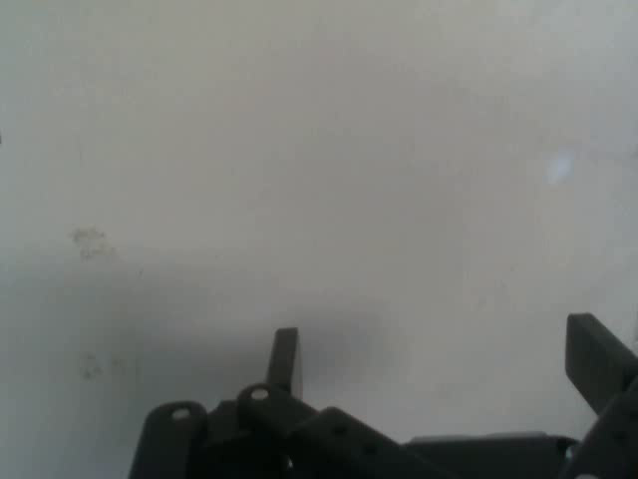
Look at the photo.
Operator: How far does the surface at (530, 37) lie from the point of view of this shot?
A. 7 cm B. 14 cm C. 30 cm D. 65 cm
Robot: C. 30 cm
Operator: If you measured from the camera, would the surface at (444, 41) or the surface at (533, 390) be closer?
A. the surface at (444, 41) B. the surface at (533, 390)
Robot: A. the surface at (444, 41)
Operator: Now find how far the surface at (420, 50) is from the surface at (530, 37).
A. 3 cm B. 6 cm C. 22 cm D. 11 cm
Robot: B. 6 cm
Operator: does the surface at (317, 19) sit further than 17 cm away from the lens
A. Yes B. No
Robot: A. Yes
